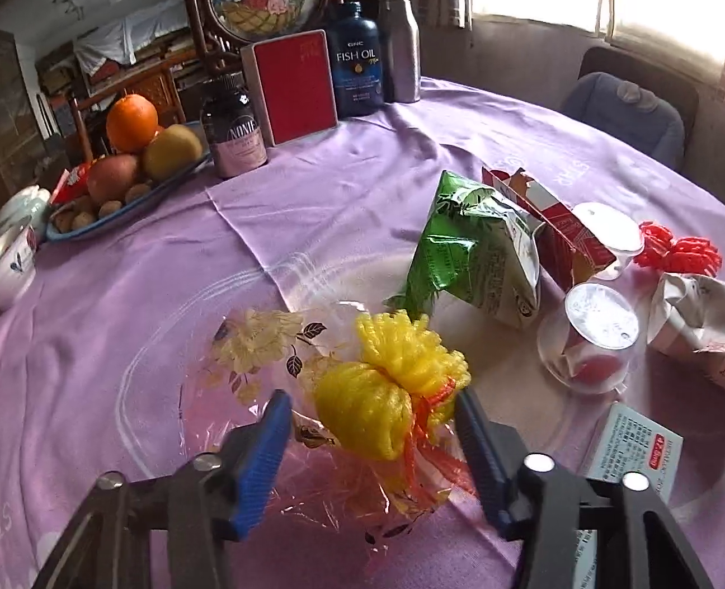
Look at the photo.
1. How far away does the surface at (267, 588) sit from the point where this was shot? Use inches.
3.6
2. The surface at (583, 381) — depth? Use inches.
5.4
3. Pick the farther one: the surface at (339, 55) or the surface at (491, 535).
surface at (339, 55)
4. What is the range offset of the surface at (474, 44) behind the surface at (602, 209)? Use inches.
35.0
5. Let me know the depth of the surface at (486, 559). Use inches.
3.7
